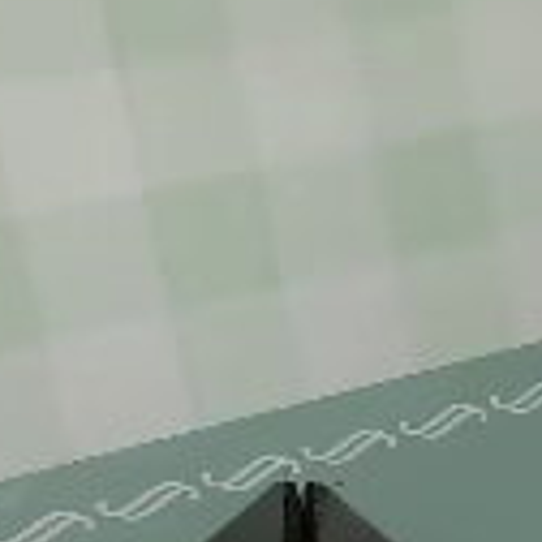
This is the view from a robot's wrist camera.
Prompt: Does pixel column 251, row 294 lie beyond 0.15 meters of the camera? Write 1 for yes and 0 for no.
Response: 1

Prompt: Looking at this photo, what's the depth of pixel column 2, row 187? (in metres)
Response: 0.326

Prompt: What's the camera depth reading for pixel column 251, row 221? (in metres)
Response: 0.344

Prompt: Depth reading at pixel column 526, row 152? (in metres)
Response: 0.368

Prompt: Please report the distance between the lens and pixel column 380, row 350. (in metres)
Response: 0.353

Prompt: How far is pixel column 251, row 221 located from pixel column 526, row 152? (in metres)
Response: 0.103

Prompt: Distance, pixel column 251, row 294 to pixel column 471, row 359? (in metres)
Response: 0.082

